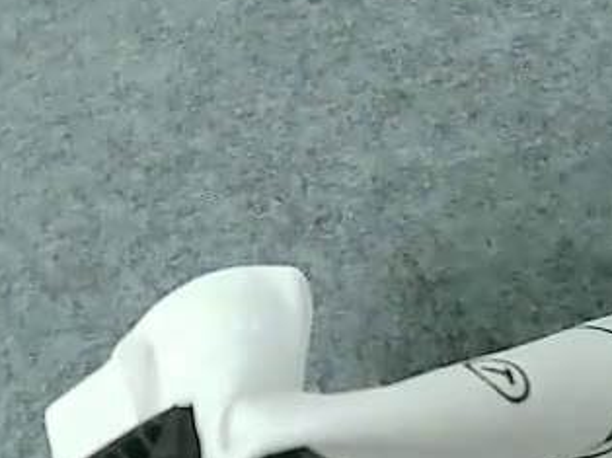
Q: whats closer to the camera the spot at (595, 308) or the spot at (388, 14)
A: The spot at (595, 308)
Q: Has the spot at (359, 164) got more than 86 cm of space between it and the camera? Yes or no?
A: No
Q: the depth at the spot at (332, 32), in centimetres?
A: 41.6 cm
